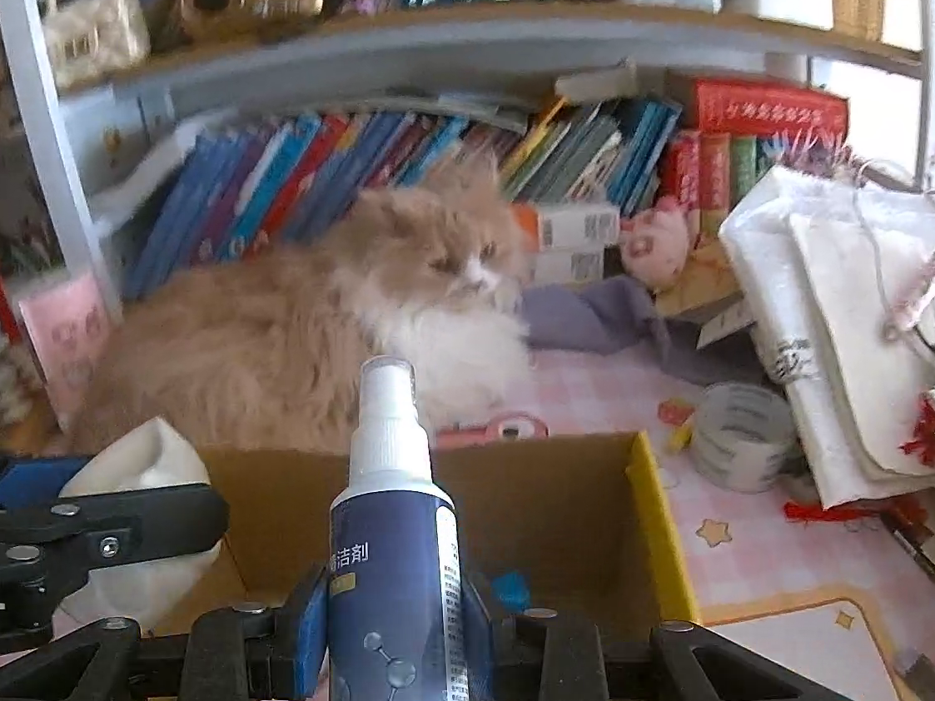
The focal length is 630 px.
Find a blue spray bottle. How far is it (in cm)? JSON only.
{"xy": [395, 578], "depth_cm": 11.8}
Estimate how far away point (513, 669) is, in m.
0.090
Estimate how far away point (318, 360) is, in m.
0.431
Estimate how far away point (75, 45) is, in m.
0.469
